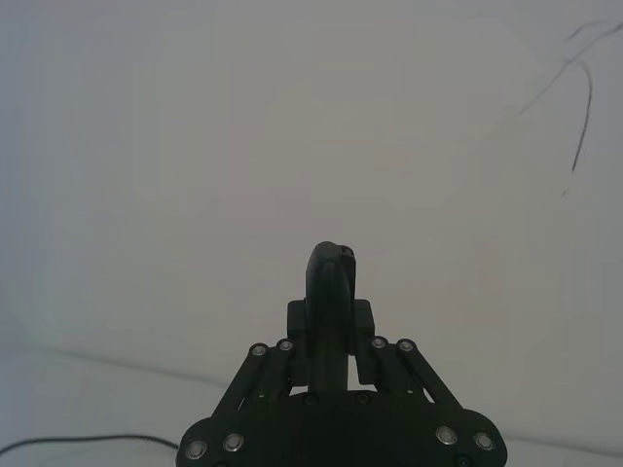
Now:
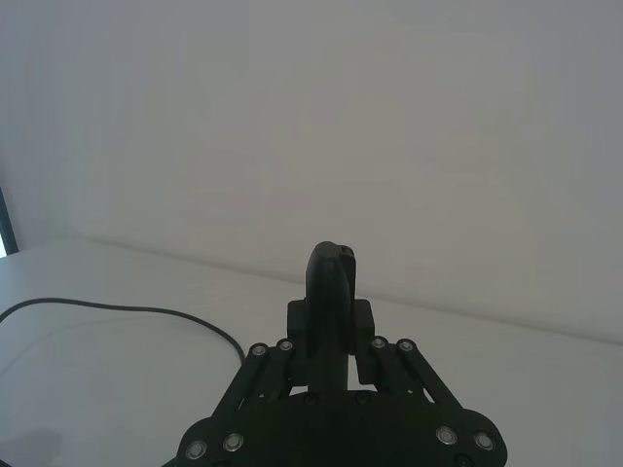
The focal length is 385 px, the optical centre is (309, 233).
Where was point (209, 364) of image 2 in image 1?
out of view
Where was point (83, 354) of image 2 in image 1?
out of view
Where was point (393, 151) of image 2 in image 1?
hidden
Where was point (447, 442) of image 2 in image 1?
on the gripper
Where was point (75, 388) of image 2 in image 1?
out of view
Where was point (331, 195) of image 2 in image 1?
hidden
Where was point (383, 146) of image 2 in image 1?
hidden
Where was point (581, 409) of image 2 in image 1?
out of view
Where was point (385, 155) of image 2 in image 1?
hidden
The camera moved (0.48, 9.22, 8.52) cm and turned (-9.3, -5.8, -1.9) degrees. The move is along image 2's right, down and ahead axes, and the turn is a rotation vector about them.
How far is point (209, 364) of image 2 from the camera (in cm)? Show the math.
Same point in image 1: out of view, so can't triangulate
Estimated depth ≈ 36.1 cm
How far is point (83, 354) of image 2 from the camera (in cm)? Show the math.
Same point in image 1: out of view, so can't triangulate
Estimated depth ≈ 37.3 cm
